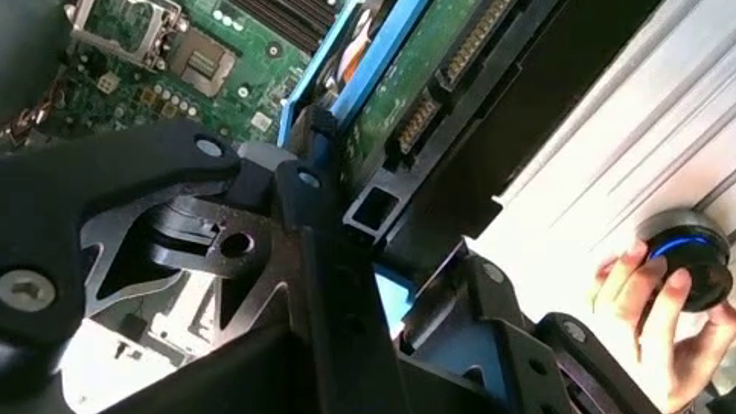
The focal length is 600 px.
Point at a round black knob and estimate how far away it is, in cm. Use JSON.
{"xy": [686, 238], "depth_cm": 43.9}
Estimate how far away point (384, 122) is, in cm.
12.5
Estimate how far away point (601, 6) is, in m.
0.099
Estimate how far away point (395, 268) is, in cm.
12.9
